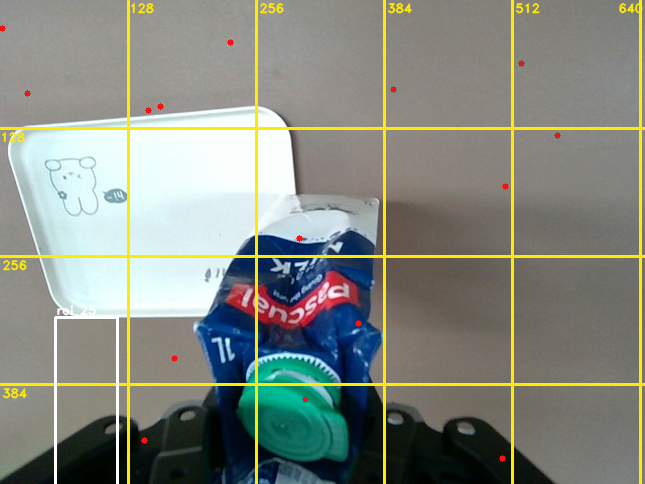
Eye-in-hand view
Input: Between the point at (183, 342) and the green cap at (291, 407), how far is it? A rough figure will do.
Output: 412mm
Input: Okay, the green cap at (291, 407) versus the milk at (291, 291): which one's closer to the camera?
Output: the green cap
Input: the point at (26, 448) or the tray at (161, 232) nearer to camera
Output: the tray at (161, 232)
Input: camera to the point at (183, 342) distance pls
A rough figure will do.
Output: 473mm
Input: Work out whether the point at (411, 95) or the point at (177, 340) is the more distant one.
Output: the point at (177, 340)
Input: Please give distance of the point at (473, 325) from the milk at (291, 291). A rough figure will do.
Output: 353mm
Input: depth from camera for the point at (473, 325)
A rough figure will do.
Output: 426mm
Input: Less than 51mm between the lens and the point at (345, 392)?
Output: no
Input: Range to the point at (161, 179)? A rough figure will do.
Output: 416mm
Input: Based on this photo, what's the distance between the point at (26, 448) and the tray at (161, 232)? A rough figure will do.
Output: 411mm
